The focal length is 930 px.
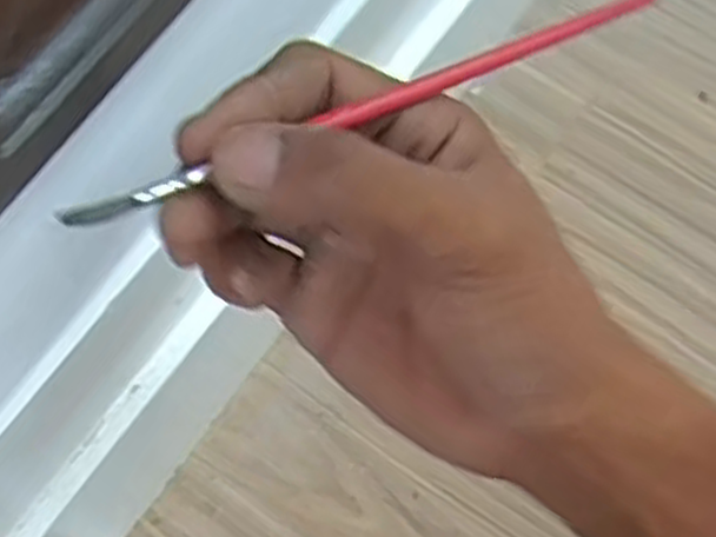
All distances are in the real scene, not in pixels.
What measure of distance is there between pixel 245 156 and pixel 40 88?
52 millimetres

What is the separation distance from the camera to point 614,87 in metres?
0.75

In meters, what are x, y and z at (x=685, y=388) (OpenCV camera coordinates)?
(0.089, 0.033, 0.262)

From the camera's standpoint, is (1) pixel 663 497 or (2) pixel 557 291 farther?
(1) pixel 663 497

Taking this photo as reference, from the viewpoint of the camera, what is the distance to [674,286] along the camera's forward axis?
69.1 cm

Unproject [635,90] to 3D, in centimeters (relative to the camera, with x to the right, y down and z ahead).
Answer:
(21.4, -13.7, 75.2)

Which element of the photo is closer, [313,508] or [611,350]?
[611,350]

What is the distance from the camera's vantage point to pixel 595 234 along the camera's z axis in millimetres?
701

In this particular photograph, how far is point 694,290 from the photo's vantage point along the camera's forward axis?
690mm

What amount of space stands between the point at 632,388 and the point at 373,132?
9.8 cm

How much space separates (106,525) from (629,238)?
0.42m

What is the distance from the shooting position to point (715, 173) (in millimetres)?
742

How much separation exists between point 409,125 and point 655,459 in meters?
0.11

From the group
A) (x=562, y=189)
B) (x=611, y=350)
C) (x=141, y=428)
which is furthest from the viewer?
(x=562, y=189)

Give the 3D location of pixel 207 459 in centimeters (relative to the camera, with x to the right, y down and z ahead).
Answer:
(-9.9, 12.7, 60.4)

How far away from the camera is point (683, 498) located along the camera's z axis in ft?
0.87

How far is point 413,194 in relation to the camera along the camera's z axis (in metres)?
0.22

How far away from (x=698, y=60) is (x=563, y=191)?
0.574 feet

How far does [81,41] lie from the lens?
8.99 inches

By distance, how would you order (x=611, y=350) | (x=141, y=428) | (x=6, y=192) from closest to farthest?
(x=6, y=192) < (x=611, y=350) < (x=141, y=428)

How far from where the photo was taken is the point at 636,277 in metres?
0.69

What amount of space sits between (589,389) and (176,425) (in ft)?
1.33

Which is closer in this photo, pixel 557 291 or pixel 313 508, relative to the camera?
pixel 557 291
